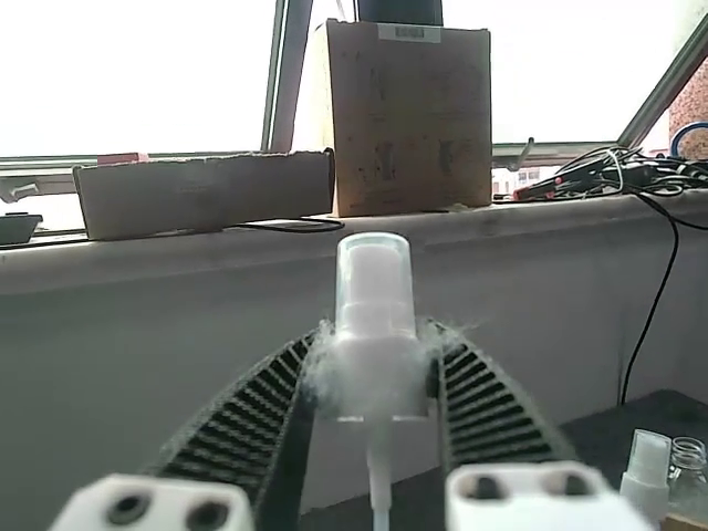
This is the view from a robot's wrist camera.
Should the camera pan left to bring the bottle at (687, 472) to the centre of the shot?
No.
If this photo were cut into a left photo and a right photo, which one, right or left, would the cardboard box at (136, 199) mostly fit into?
Left.
